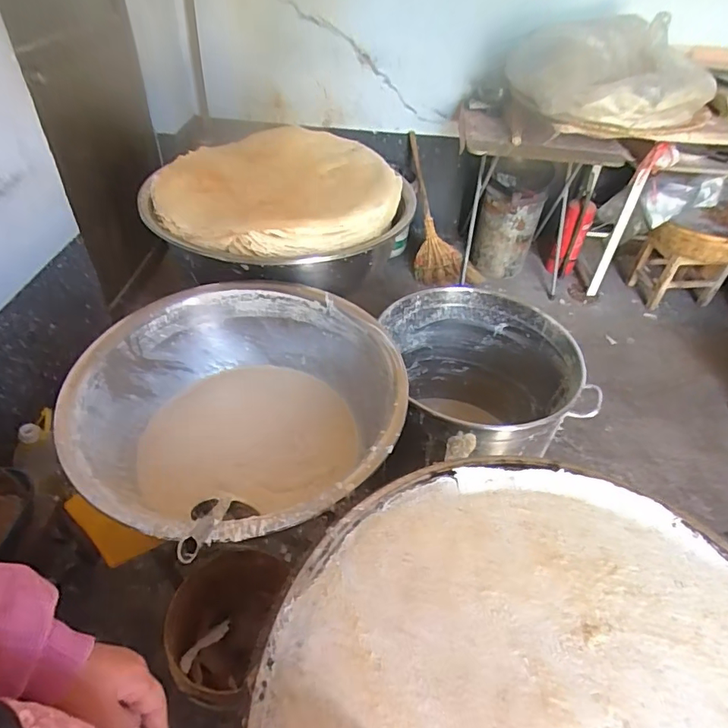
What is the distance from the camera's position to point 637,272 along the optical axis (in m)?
2.345

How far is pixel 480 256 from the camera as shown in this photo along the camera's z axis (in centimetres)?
232.0

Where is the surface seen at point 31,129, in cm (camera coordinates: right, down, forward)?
(-87.1, -61.4, 128.3)

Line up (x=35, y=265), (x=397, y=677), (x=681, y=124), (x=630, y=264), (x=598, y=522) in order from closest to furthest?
(x=397, y=677)
(x=598, y=522)
(x=35, y=265)
(x=681, y=124)
(x=630, y=264)

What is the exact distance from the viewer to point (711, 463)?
1.655 m

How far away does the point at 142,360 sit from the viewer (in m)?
0.951

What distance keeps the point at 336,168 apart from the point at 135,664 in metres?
1.163

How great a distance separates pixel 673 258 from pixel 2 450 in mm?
2499

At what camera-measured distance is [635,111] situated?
1.590m

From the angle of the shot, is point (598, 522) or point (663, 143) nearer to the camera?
point (598, 522)

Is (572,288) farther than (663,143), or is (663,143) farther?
(572,288)

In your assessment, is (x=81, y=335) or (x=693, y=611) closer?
(x=693, y=611)

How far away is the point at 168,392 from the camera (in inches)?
40.16

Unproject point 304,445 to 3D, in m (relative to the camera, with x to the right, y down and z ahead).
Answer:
(-0.121, 0.163, 0.979)

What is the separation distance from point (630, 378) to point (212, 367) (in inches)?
64.20

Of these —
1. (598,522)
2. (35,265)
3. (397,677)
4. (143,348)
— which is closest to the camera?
(397,677)

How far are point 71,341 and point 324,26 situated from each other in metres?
1.475

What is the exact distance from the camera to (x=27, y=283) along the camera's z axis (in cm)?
128.2

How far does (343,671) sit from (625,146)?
2013 millimetres

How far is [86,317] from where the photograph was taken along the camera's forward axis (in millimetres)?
1575

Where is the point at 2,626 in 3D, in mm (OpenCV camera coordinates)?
(-237, 172, 320)

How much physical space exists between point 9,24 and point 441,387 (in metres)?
1.556

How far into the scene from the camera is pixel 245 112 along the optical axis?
2.601m
